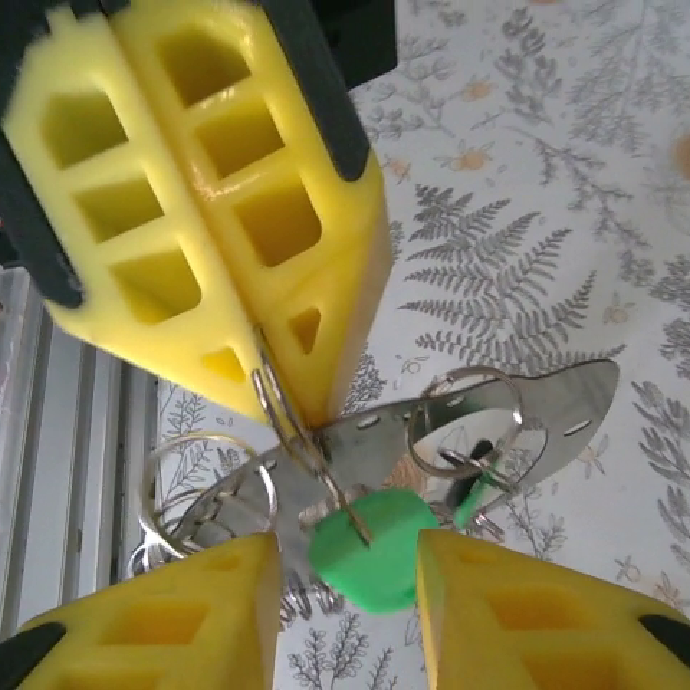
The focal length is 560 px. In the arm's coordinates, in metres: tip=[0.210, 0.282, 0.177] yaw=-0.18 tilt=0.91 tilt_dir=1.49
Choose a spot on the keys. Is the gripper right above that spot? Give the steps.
Keys: at (375, 552)
Going straight down, the gripper lands at: (352, 561)
Offset right in the image: about 0.004 m
Offset up in the image: about 0.002 m
Image right, in the arm's axes = (cos(yaw), sin(yaw)) = (cos(-0.18), sin(-0.18)) = (0.984, -0.179)
Image up, in the arm's axes = (-sin(yaw), cos(yaw)) = (0.179, 0.984)
Move = offset right * image right + offset up * image up = 0.004 * (0.984, -0.179) + 0.002 * (0.179, 0.984) = (0.004, 0.001) m
Target = tip + move = (0.210, 0.282) + (0.004, 0.001) = (0.214, 0.283) m
Length of the move = sqrt(0.004^2 + 0.001^2) = 0.004 m
Lined up (within 0.02 m)? 0.004 < 0.02, so yes
